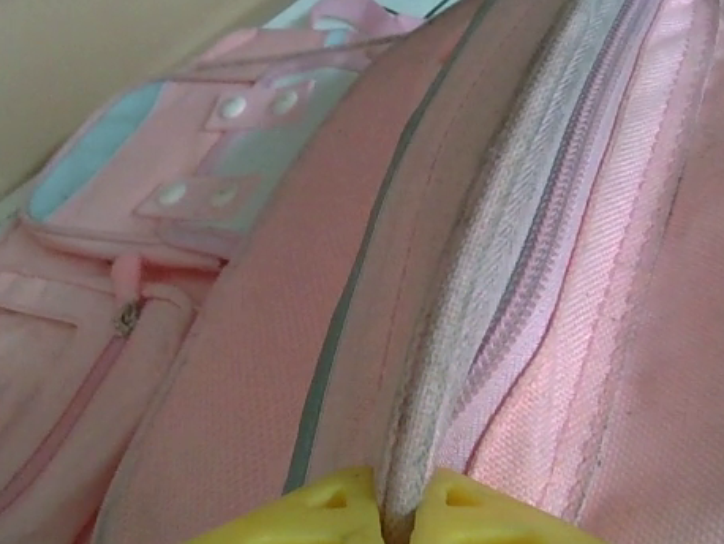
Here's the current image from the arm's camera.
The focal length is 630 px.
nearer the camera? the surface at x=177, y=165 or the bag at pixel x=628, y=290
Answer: bag at pixel x=628, y=290
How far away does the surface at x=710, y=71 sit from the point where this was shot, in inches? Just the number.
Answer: 6.0
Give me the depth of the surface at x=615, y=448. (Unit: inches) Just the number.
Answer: 4.3
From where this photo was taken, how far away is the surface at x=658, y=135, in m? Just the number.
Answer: 0.135
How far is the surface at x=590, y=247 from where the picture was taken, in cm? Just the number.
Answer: 11.6
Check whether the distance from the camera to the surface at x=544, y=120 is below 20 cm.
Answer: Yep.
